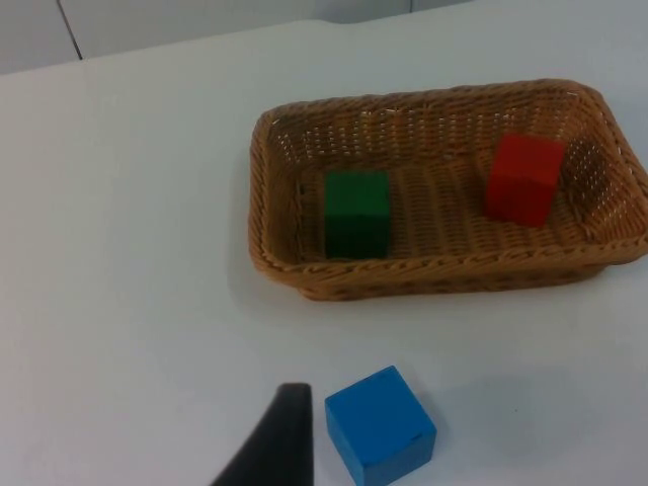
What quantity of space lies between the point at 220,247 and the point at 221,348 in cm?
9.9

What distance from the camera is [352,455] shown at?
361mm

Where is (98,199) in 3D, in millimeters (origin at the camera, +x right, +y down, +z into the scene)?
(-207, -49, 565)

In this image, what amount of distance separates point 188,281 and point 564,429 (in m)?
0.297

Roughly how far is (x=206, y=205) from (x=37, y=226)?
0.146 metres

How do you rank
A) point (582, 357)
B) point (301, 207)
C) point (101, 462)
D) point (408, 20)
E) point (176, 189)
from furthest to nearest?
point (408, 20), point (176, 189), point (301, 207), point (582, 357), point (101, 462)

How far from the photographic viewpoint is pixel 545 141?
0.493m

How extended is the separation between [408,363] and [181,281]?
19.3 cm

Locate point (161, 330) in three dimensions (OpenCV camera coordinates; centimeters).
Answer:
(-12.6, 5.8, 47.2)

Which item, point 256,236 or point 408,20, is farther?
point 408,20

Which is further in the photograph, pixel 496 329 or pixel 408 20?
pixel 408 20

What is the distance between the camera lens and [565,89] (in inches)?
20.90

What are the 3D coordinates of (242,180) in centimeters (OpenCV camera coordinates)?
(-7.9, -6.8, 57.4)

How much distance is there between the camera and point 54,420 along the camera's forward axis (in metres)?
0.429

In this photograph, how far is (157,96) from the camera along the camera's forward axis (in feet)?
2.172

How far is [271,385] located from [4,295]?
23.4cm

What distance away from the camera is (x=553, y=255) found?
0.420 meters

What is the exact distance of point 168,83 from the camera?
676 millimetres

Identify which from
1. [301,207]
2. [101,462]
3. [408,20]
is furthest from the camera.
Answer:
[408,20]

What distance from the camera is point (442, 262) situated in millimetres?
423

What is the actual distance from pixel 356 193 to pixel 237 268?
118 millimetres

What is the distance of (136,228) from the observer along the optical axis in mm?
541

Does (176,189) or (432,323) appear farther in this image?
(176,189)
